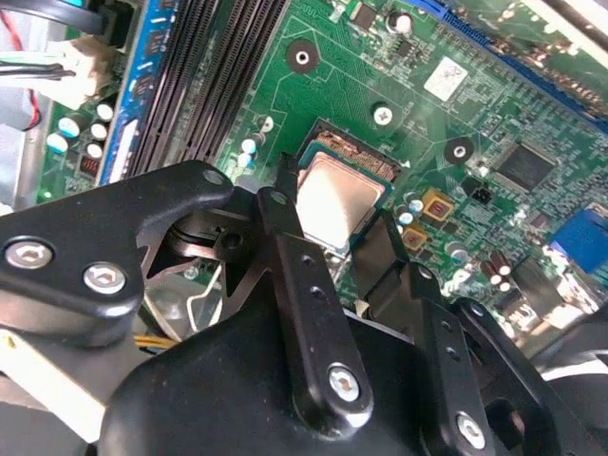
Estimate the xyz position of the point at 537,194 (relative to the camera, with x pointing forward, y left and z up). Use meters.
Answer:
(0.166, -0.105, 0.014)

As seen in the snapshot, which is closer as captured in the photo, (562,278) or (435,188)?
(435,188)

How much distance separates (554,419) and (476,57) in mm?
119

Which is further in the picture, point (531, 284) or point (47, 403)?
point (531, 284)

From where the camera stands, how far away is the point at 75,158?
161mm

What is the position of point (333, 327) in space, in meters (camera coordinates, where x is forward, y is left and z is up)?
(0.075, -0.006, -0.020)

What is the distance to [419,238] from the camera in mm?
172

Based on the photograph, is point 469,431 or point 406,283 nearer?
point 469,431

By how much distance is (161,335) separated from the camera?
202mm

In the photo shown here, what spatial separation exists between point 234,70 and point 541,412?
141 mm

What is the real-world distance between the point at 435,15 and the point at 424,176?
0.211 feet

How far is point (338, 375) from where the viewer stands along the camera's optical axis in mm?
66

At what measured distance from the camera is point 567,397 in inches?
5.48

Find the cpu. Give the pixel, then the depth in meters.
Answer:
(340, 189), 0.152 meters

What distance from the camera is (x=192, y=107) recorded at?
146 millimetres

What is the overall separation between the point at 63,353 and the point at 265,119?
0.114 meters

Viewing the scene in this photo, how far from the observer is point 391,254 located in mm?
133

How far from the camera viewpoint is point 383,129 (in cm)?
15.3
